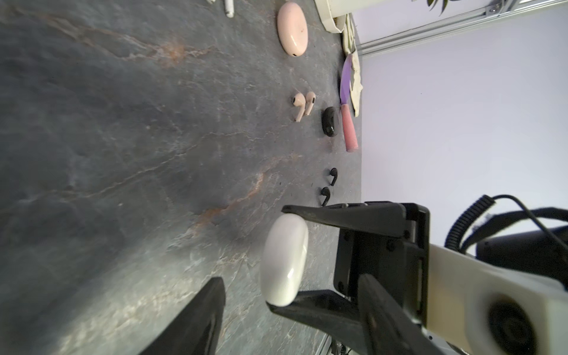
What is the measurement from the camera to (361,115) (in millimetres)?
707

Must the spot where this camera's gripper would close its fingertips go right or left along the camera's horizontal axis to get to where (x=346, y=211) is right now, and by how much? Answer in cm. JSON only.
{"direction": "right", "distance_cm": 4.0}

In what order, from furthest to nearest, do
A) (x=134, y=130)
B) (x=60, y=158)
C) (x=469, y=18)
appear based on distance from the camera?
1. (x=469, y=18)
2. (x=134, y=130)
3. (x=60, y=158)

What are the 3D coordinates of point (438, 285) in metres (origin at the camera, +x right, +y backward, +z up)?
(0.093, -0.123, -0.064)

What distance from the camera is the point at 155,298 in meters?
0.112

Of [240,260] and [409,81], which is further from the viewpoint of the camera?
[409,81]

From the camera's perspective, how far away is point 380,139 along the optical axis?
748mm

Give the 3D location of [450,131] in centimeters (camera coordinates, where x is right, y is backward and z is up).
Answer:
(53.0, -64.9, 13.2)

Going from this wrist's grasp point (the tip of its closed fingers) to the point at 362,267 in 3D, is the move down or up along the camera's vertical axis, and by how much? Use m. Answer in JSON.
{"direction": "down", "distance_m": 0.020}

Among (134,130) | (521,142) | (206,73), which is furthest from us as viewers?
(521,142)

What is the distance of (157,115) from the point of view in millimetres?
113

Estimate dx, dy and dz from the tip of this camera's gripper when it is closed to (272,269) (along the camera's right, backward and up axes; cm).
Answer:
(-0.7, -0.9, 0.5)

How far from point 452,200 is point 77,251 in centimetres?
84.2

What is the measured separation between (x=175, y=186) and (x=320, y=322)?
11.5 centimetres

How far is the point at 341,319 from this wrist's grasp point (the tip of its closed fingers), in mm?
50

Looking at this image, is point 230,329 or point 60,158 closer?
point 60,158

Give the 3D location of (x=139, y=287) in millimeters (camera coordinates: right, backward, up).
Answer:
(-78, -105, -56)

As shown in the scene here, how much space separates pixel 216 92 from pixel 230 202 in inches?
3.11

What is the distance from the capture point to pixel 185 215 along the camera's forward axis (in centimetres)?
12.7

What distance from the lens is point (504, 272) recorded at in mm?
84

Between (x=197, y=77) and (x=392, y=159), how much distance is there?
74.2cm

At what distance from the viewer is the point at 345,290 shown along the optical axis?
0.166 m

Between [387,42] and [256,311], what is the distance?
0.860 m

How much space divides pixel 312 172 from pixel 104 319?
25.7 centimetres

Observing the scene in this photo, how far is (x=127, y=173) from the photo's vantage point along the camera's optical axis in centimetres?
10.0

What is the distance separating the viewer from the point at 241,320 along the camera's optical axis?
6.82 inches

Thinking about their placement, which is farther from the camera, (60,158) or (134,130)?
(134,130)
